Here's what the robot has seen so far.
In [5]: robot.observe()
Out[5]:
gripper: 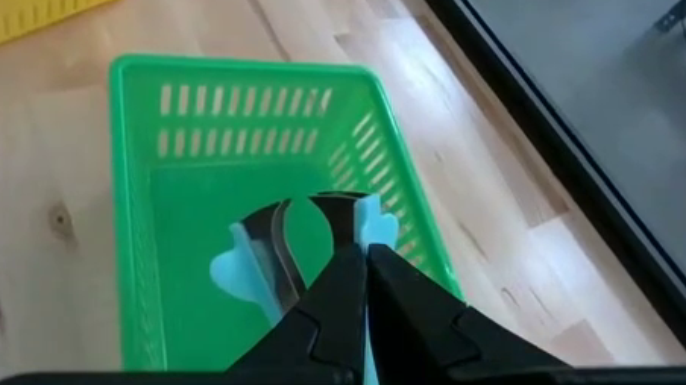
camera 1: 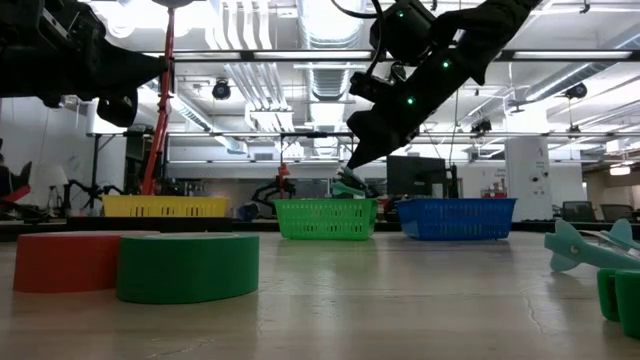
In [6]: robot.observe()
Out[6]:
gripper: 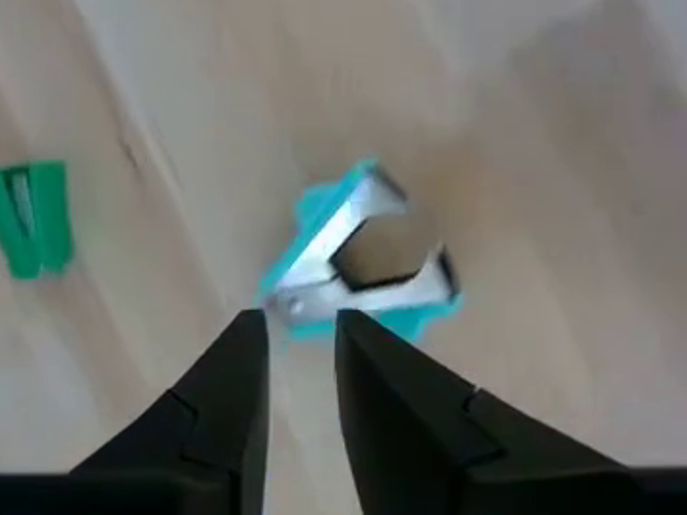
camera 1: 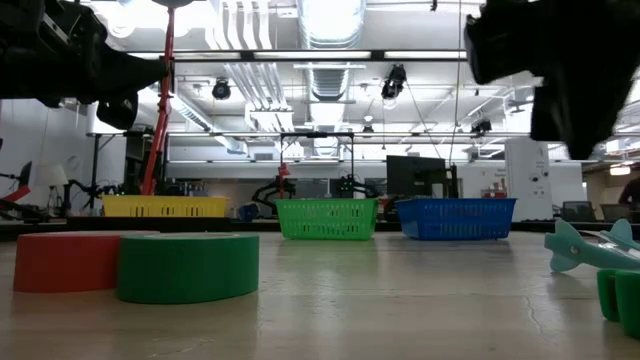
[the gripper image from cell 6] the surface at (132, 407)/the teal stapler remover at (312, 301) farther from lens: surface at (132, 407)
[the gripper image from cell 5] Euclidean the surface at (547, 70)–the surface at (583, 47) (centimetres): 32.7
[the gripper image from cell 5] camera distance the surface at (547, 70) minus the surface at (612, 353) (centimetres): 164.7
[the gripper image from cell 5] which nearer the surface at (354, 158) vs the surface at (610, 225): surface at (354, 158)
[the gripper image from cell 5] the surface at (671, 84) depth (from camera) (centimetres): 218.8
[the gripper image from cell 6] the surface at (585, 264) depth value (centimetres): 16.5
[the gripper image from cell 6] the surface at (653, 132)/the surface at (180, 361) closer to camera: surface at (653, 132)
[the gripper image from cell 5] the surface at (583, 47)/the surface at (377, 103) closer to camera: surface at (377, 103)
